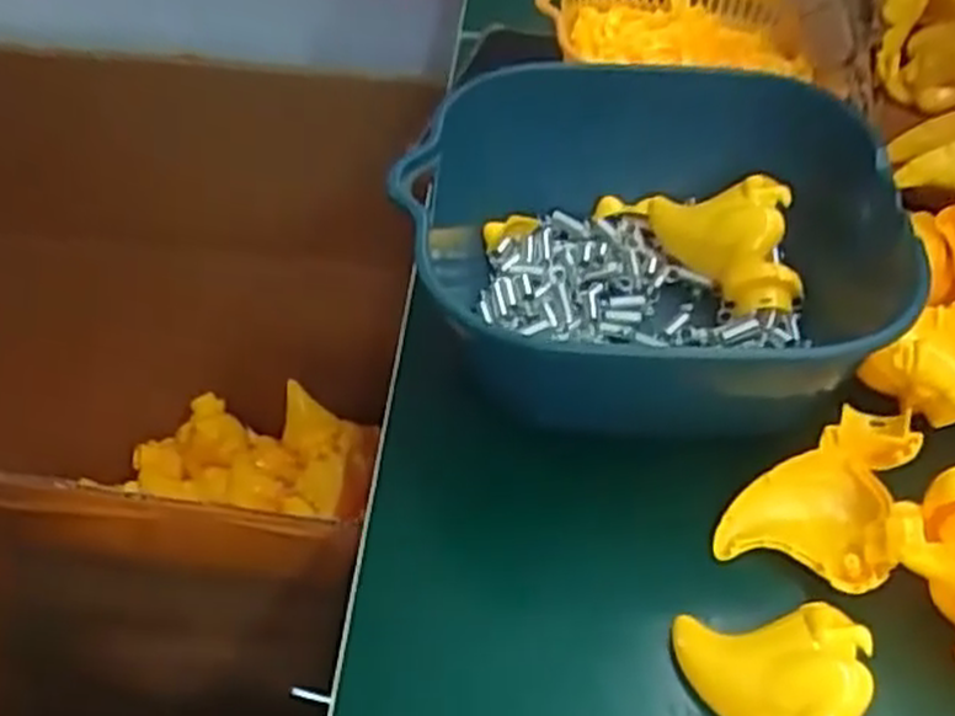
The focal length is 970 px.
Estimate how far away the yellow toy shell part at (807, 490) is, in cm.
33.7
